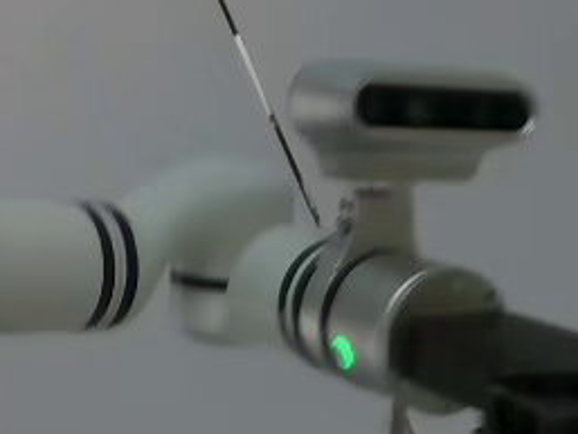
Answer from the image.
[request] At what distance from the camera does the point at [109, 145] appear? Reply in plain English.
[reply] In camera coordinates, the point at [109, 145] has a depth of 86.3 cm.
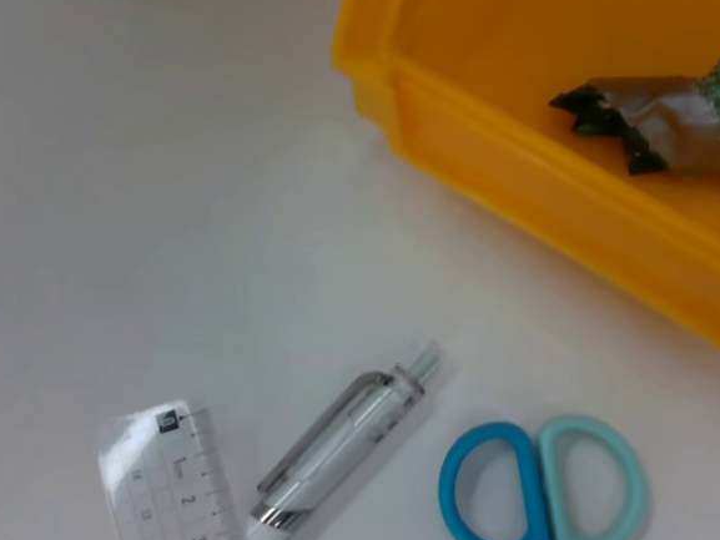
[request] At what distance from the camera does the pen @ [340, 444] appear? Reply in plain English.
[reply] In camera coordinates, the pen @ [340, 444] has a depth of 19.7 cm.
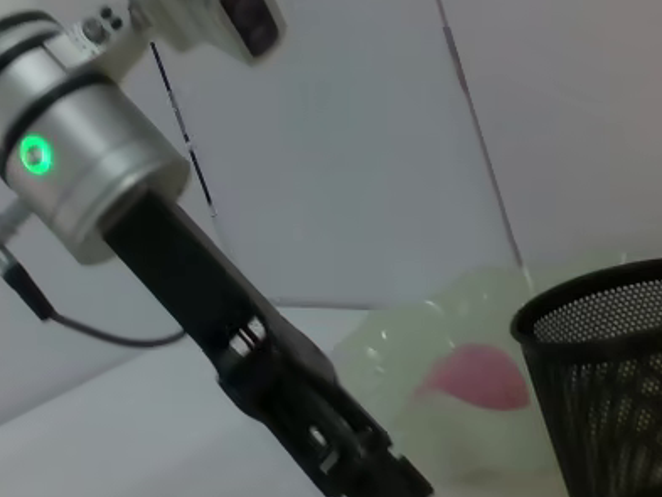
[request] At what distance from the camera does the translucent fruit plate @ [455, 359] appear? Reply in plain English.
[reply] In camera coordinates, the translucent fruit plate @ [455, 359] has a depth of 53.9 cm.
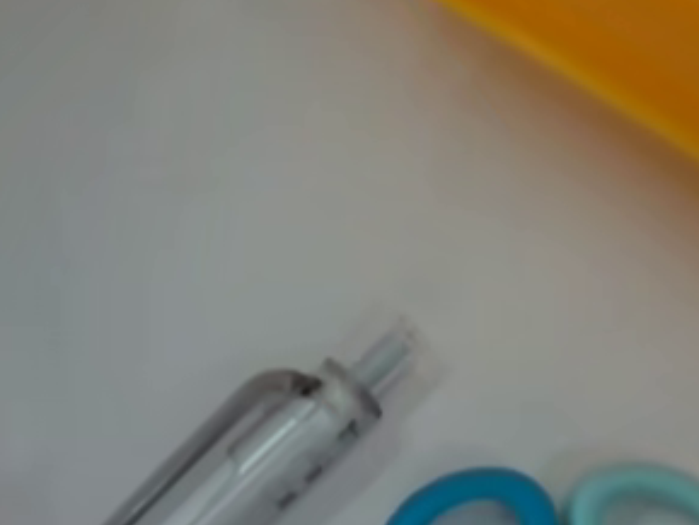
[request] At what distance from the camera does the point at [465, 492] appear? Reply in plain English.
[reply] In camera coordinates, the point at [465, 492] has a depth of 19.8 cm.
